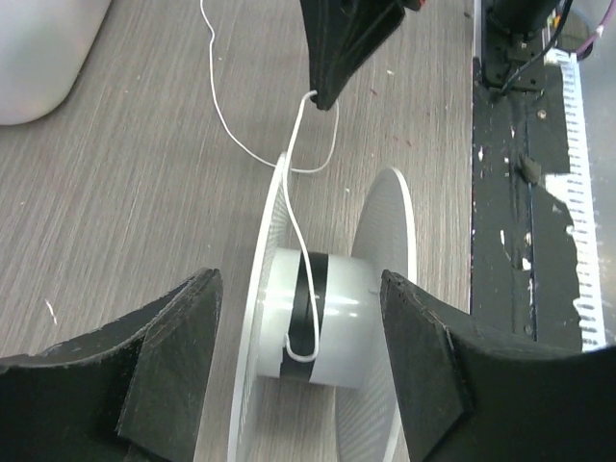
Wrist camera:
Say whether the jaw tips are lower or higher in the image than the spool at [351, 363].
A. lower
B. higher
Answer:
B
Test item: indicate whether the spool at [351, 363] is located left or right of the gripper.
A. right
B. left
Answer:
A
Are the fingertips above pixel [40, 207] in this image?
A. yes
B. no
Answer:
B
